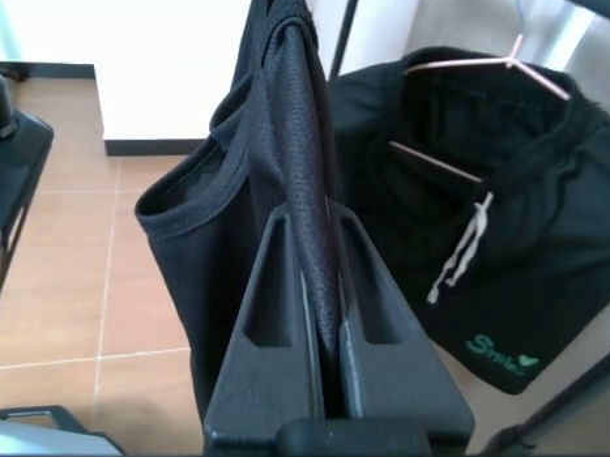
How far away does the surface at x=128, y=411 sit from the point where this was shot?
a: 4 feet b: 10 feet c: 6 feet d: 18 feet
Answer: a
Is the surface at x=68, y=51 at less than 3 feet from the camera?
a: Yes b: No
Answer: b
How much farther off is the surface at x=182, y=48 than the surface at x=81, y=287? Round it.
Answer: 1 foot
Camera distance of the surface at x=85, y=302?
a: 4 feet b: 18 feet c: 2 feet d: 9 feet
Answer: a
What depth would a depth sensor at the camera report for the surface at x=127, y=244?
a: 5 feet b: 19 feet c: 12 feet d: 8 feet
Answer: a
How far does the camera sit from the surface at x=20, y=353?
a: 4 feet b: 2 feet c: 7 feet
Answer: a
